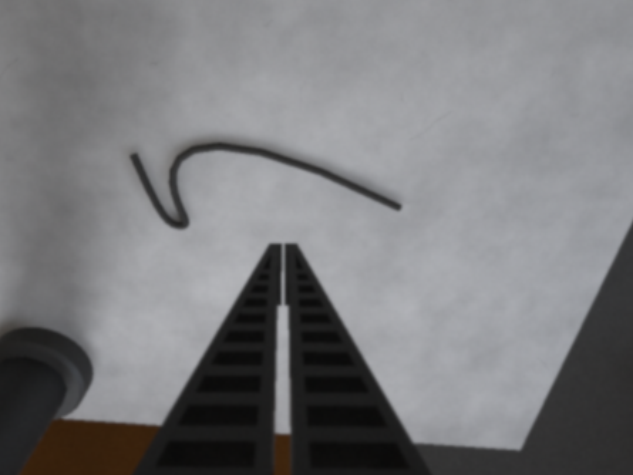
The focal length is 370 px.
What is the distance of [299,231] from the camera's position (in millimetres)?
289

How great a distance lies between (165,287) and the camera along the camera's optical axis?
30.0 cm

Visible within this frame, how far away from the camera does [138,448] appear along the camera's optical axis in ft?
1.95

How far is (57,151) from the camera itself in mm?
240

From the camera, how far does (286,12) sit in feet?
0.71

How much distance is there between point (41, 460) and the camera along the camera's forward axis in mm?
551

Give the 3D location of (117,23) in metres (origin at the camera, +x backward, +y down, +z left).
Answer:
(-0.209, -0.137, 0.127)

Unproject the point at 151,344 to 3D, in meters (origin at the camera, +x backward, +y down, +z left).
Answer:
(-0.324, 0.093, 0.147)

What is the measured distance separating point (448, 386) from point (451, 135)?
24.0 centimetres

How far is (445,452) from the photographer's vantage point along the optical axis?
163.1 centimetres

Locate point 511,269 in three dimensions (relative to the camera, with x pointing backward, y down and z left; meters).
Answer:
(-0.326, 0.023, -0.158)

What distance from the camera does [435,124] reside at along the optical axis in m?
0.26

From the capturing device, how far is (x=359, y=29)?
22.8cm
